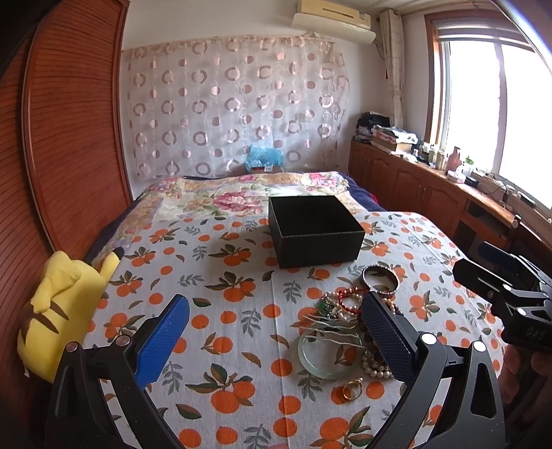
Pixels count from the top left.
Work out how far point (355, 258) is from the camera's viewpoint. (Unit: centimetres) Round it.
32 centimetres

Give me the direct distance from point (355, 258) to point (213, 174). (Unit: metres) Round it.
2.03 metres

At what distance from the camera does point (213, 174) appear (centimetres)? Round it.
208 centimetres

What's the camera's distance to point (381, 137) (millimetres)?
1643 millimetres

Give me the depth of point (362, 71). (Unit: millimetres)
1675 millimetres

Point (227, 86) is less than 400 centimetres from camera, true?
Yes

